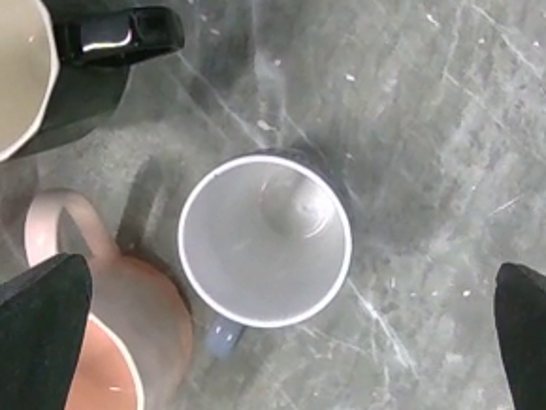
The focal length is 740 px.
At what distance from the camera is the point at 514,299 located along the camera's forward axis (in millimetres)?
137

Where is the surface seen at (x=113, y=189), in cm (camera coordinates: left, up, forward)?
(8.3, 0.9, 38.9)

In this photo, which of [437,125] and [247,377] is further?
[247,377]

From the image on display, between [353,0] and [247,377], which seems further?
[247,377]

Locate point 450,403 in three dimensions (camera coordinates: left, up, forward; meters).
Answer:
(-0.091, -0.101, 0.377)

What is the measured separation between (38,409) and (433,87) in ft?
0.886

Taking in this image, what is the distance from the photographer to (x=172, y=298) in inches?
14.77

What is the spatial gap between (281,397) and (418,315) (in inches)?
3.38

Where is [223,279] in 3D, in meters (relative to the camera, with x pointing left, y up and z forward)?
(0.021, -0.031, 0.310)

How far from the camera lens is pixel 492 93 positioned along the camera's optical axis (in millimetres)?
346

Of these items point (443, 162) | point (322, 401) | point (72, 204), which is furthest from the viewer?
point (322, 401)

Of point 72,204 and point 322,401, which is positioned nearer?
point 72,204

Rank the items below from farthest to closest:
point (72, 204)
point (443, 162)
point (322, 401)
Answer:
point (322, 401), point (443, 162), point (72, 204)

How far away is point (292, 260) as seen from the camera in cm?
36.4

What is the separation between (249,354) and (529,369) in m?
0.272

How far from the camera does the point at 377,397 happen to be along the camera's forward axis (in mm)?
384

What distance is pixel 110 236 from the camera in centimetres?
37.7

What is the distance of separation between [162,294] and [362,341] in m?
0.104

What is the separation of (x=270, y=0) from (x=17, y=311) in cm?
27.0

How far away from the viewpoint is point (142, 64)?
37.4 centimetres

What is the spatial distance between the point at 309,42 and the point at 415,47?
0.051 metres

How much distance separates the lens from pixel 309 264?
0.351 m

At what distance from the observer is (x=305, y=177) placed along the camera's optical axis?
14.53 inches
